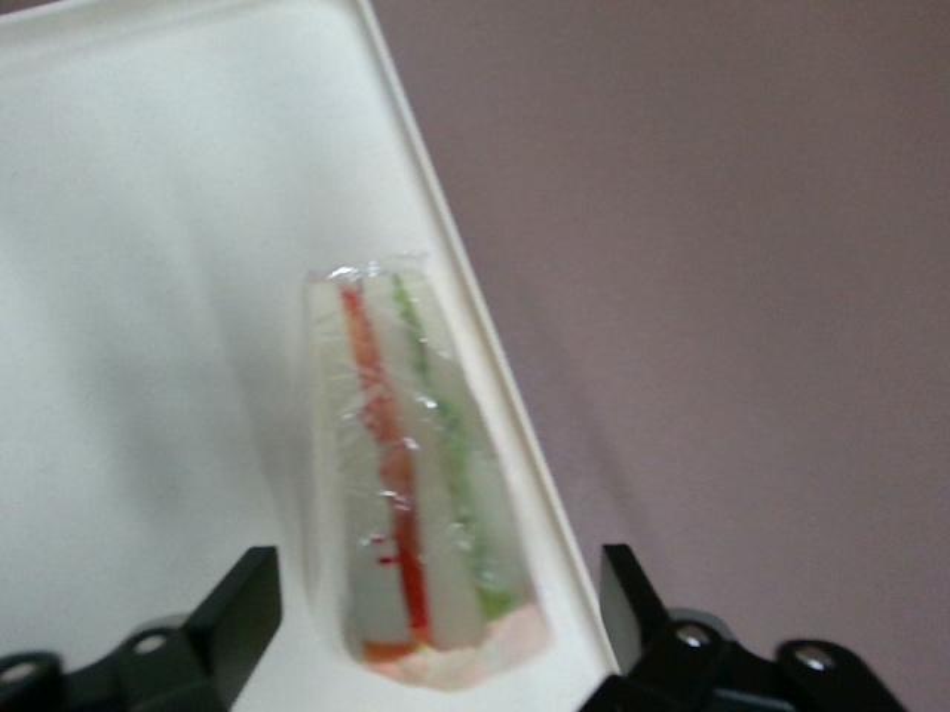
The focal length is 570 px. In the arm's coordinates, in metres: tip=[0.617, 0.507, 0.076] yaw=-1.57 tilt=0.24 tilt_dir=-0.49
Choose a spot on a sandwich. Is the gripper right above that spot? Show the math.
Sandwich: pixel (413, 496)
Spot straight below the gripper: (441, 527)
Gap right in the image ≈ -0.009 m
Gap up in the image ≈ 0.010 m
Image right, in the arm's axes = (cos(yaw), sin(yaw)) = (cos(-1.57), sin(-1.57)) = (0.001, -1.000)
Image up, in the arm's axes = (-sin(yaw), cos(yaw)) = (1.000, 0.001)
Move = gap right · image right + gap up · image up = -0.009 · (0.001, -1.000) + 0.010 · (1.000, 0.001) = (0.010, 0.009) m
Target = tip + move = (0.617, 0.507) + (0.010, 0.009) = (0.627, 0.516) m
Distance to move = √(0.010² + 0.009²) = 0.013 m
Lined up (within 0.02 m)? 0.013 < 0.02, so yes
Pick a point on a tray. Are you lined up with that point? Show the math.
Tray: pixel (165, 298)
Spot straight below the gripper: (441, 527)
Gap right in the image ≈ -0.109 m
Gap up in the image ≈ 0.085 m
Image right, in the arm's axes = (cos(yaw), sin(yaw)) = (cos(-1.57), sin(-1.57)) = (0.001, -1.000)
Image up, in the arm's axes = (-sin(yaw), cos(yaw)) = (1.000, 0.001)
Move = gap right · image right + gap up · image up = -0.109 · (0.001, -1.000) + 0.085 · (1.000, 0.001) = (0.085, 0.109) m
Target = tip + move = (0.617, 0.507) + (0.085, 0.109) = (0.702, 0.616) m
Distance to move = √(0.085² + 0.109²) = 0.138 m
Lined up (within 0.02 m)? 0.138 ≥ 0.02, so no
